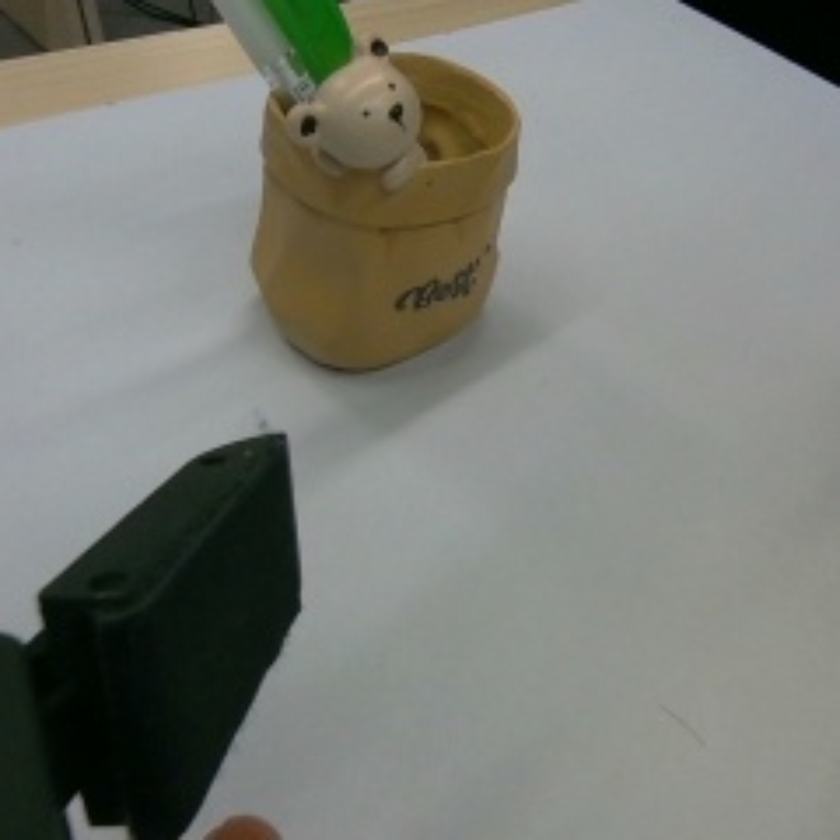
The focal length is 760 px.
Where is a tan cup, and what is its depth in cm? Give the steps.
Position in the image: (372, 257)
Edge pixels: (264, 201), (498, 222)
Apparent size = √((498 - 264)² + (222 - 201)²) = 235 px
Real size ≈ 7.2 cm
Depth = focal length × real size / apparent size = 760 × 7.2 / 235 = 23.3 cm
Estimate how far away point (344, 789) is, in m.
0.174
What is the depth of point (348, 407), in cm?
24.8
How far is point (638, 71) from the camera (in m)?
0.460
